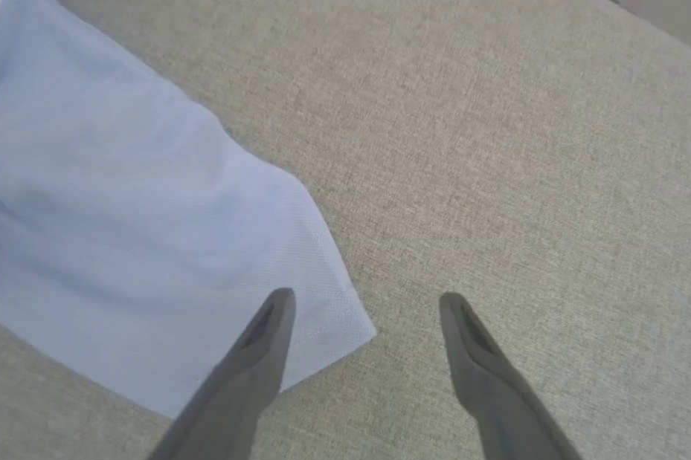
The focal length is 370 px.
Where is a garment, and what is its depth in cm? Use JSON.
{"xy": [90, 214], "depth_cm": 12.2}
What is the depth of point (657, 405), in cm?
15.1
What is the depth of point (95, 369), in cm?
12.5
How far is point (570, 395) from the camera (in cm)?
14.6
